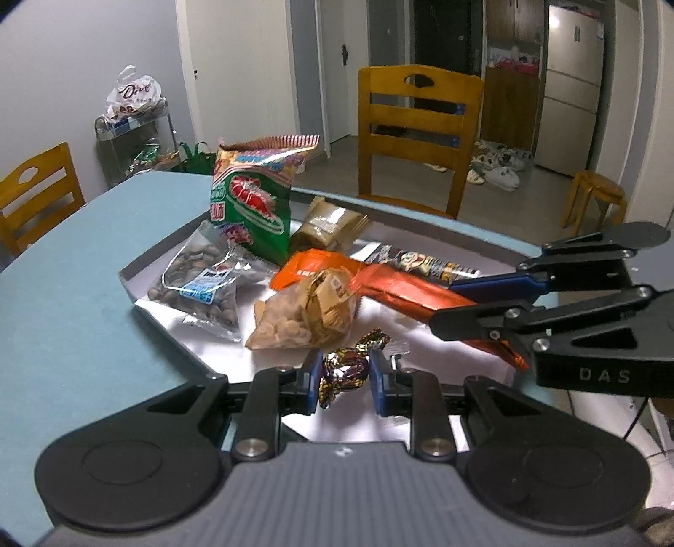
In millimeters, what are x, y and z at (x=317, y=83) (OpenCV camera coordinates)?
(-197, -1599, 2173)

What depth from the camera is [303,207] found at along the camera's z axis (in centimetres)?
31.7

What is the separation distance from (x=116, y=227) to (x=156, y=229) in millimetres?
99

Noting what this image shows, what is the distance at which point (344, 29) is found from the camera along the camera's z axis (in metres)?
2.44

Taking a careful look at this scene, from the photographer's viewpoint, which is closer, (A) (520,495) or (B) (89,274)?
(A) (520,495)

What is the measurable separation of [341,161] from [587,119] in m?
2.50

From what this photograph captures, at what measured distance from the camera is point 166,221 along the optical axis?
37.8 centimetres

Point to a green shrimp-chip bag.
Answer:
(252, 202)

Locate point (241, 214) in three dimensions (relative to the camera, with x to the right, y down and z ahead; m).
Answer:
(-0.082, -0.053, 0.242)

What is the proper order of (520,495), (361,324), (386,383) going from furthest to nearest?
(361,324)
(386,383)
(520,495)

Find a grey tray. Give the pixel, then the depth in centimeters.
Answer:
[139, 269], 24.5 centimeters

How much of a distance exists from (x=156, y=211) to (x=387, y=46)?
357.0 cm

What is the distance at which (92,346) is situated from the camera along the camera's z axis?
21.4 cm

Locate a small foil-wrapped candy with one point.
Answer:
[343,370]

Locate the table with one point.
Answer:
(63, 274)

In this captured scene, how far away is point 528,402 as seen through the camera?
76 mm

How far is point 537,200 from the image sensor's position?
200.4 cm

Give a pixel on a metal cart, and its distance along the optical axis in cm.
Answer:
(135, 142), 110.9 cm

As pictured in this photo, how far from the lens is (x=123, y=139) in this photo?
41.05 inches

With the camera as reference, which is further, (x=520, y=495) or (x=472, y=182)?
(x=472, y=182)

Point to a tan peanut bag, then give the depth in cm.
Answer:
(303, 316), 18.5 cm

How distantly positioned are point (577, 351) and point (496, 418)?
0.157ft

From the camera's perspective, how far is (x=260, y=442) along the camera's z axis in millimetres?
62
